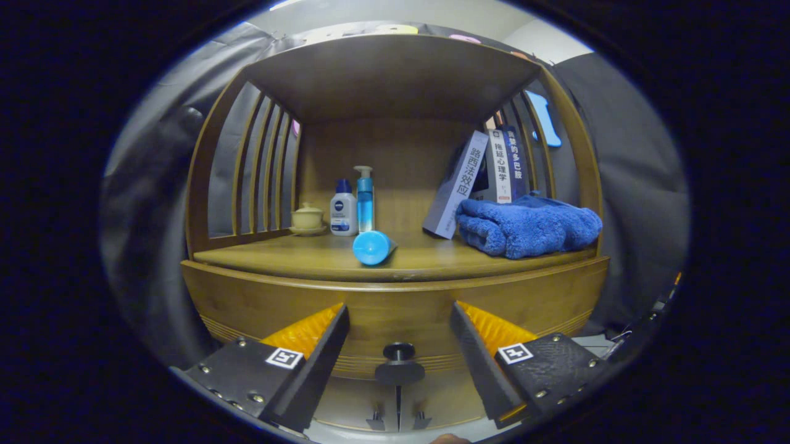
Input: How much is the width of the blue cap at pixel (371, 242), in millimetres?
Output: 33 mm
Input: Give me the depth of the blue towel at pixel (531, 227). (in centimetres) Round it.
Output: 17 cm
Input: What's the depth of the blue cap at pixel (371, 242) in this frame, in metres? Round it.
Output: 0.17 m
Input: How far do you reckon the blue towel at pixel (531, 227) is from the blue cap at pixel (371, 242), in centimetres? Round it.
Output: 15 cm
